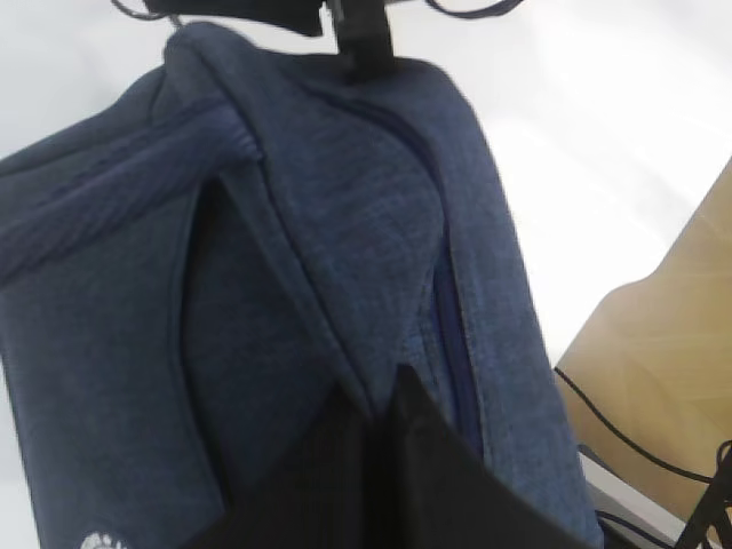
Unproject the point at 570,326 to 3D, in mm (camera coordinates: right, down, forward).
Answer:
(179, 62, 496)

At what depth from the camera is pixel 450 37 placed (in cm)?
51.5

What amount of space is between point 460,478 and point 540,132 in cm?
49.2

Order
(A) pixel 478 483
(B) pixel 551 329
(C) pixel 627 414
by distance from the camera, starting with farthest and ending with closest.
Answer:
(C) pixel 627 414 → (B) pixel 551 329 → (A) pixel 478 483

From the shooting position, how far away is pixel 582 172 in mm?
526

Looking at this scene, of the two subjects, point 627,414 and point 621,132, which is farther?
point 627,414

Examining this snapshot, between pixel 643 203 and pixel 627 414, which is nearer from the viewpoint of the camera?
pixel 643 203

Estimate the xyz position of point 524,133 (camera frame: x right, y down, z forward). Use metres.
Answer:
(0.145, -0.113, 0.518)

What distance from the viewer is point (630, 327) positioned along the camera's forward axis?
1.31m

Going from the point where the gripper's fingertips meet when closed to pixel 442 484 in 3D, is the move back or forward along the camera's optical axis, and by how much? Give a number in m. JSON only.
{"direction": "back", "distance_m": 0.045}

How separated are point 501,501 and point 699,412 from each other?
148.8 centimetres

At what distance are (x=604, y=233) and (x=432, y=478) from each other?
0.49m

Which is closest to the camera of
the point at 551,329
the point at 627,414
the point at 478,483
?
the point at 478,483

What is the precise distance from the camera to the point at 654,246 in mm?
530

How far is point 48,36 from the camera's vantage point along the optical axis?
0.43 metres

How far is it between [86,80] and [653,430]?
51.85 inches

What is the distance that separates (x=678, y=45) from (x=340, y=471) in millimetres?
645

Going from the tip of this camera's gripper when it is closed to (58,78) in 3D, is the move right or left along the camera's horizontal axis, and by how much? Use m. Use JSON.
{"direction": "left", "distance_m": 0.235}

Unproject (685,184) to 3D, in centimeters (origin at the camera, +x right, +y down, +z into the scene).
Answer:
(31.0, -6.9, 55.0)

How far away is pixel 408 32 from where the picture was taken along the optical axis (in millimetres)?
506

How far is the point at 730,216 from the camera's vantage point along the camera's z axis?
4.604 feet

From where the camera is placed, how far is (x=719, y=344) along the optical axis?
4.426 ft

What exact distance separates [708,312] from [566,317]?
107.6cm

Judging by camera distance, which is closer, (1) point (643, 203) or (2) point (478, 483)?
(2) point (478, 483)

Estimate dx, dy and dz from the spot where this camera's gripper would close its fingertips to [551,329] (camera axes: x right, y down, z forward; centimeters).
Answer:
(15.9, 2.9, 37.1)

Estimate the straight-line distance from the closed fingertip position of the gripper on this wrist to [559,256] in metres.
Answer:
0.42

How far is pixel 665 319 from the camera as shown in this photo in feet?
4.37
